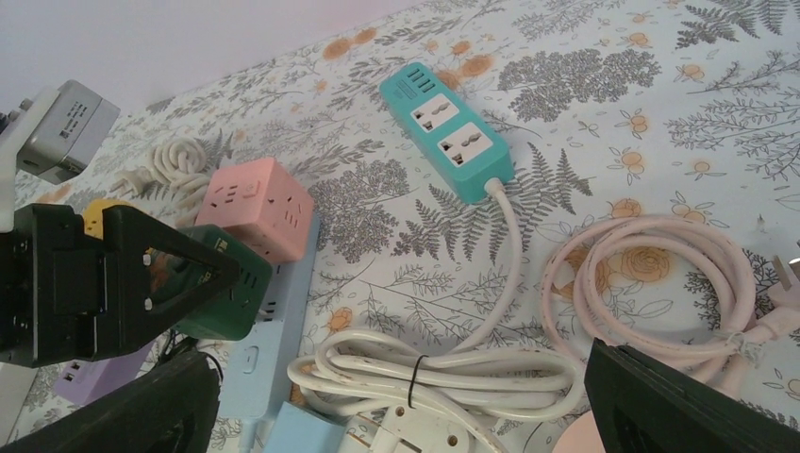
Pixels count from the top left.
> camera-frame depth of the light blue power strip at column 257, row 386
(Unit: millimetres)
Roughly 277 mm.
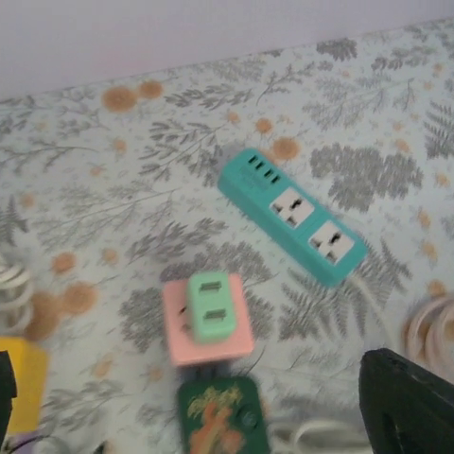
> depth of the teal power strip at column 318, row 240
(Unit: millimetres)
Roughly 388 mm.
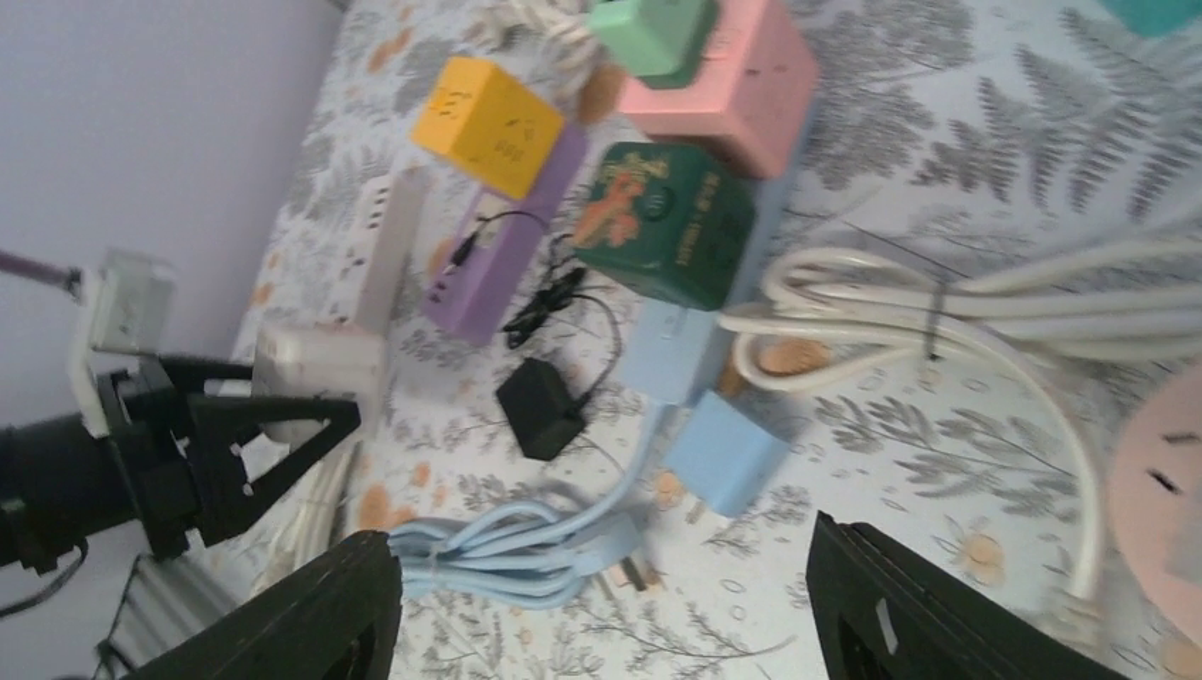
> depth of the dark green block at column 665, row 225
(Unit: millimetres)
Roughly 240 mm.
